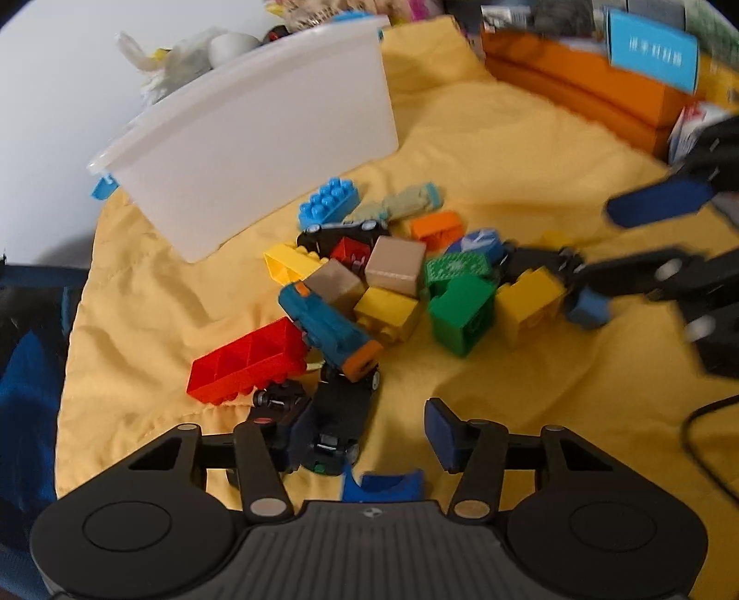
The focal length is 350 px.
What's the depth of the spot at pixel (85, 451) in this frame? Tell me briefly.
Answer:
The spot at pixel (85, 451) has a depth from the camera of 0.184 m.
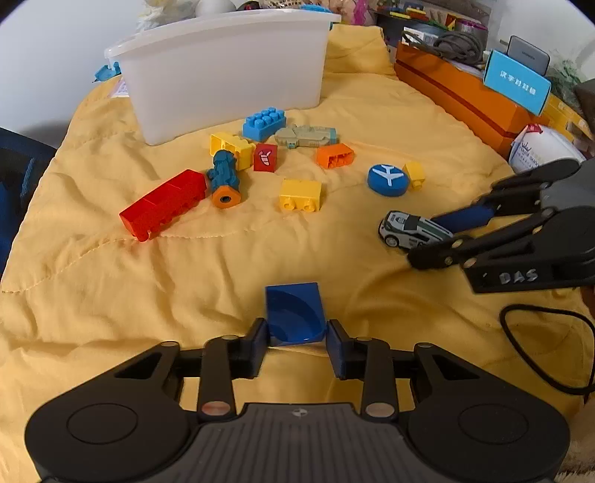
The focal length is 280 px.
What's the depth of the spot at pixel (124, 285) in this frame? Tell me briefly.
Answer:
The spot at pixel (124, 285) has a depth from the camera of 0.170 m.
